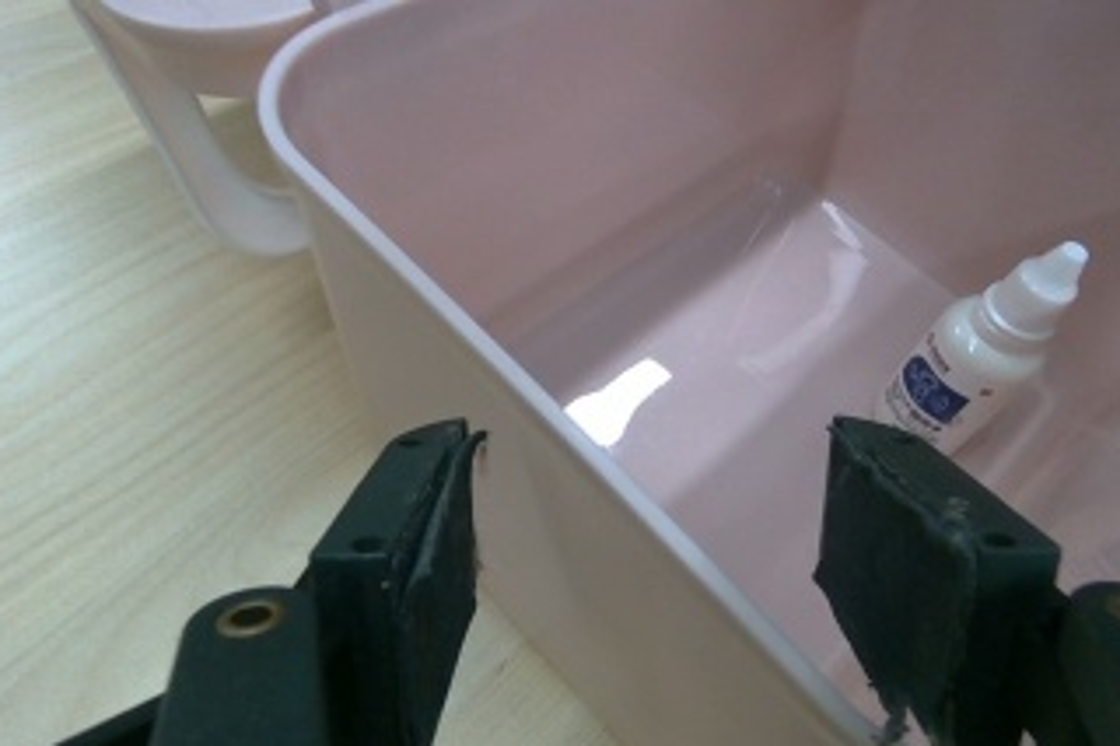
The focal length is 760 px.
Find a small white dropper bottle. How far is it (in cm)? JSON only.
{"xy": [974, 358], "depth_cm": 21.3}
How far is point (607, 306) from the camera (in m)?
0.266
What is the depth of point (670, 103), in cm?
23.0
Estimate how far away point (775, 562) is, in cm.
22.7
